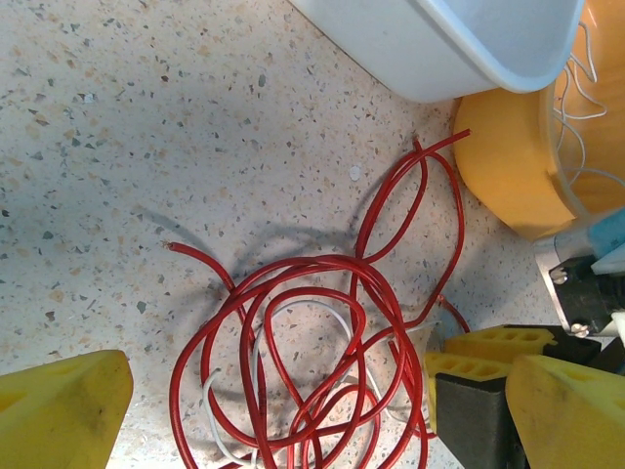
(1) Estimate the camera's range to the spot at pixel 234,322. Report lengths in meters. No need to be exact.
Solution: 0.16
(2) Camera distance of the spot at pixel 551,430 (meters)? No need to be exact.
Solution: 0.08
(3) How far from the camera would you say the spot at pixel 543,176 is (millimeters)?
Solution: 186
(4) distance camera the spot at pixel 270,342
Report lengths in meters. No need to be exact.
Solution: 0.16
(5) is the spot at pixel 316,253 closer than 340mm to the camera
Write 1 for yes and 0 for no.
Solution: 1
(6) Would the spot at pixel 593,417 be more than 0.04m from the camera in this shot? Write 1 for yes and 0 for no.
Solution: 1
